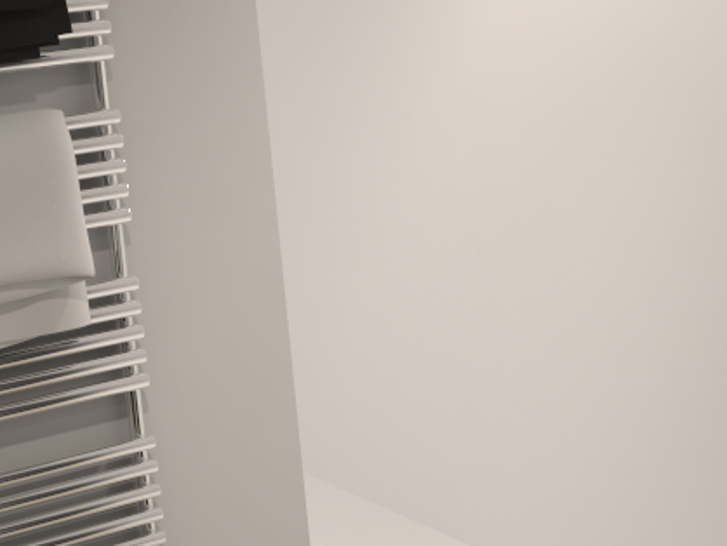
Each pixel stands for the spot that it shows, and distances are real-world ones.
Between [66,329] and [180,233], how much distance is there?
25 centimetres

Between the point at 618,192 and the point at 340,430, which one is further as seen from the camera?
the point at 340,430

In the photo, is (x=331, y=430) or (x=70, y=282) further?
(x=331, y=430)

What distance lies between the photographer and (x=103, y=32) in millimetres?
2067

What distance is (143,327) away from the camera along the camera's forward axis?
220 cm

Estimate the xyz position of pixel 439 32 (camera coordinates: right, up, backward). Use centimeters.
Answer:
(20, 63, -405)

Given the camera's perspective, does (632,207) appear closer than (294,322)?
Yes

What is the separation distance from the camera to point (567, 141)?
3.72m

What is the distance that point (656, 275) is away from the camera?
140 inches

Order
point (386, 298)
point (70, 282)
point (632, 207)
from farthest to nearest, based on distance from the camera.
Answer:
1. point (386, 298)
2. point (632, 207)
3. point (70, 282)

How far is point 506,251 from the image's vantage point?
13.1ft

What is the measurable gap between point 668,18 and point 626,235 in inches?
20.7

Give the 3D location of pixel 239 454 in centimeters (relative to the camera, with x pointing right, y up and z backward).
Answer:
(-19, -27, -231)

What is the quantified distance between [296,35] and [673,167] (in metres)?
1.57

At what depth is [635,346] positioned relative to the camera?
3.67 meters

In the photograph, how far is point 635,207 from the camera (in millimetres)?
3574

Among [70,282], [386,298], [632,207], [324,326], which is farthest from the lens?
[324,326]

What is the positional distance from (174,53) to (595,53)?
163cm

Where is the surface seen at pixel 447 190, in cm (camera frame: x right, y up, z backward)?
(22, 22, -416)

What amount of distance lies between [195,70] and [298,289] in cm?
274

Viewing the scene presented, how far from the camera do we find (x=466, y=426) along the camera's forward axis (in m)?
4.29

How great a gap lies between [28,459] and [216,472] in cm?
30

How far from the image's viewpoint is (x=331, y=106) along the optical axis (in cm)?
456
